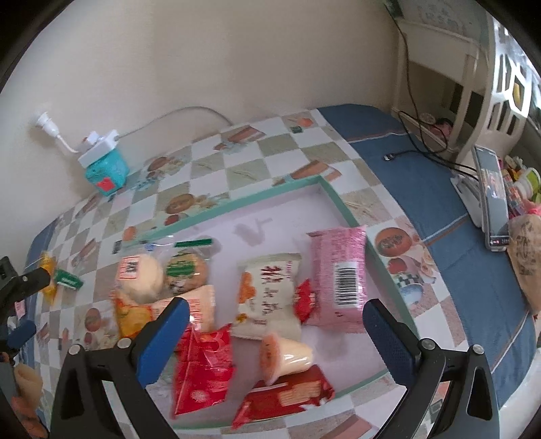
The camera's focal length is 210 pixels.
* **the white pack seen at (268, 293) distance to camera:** 0.19 m.
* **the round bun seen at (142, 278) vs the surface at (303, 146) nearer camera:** The round bun seen at (142, 278).
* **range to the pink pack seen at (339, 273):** 0.17 m.
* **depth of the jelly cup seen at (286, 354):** 0.14 m.
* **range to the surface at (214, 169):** 0.34 m.
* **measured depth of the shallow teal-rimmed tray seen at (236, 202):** 0.25 m.
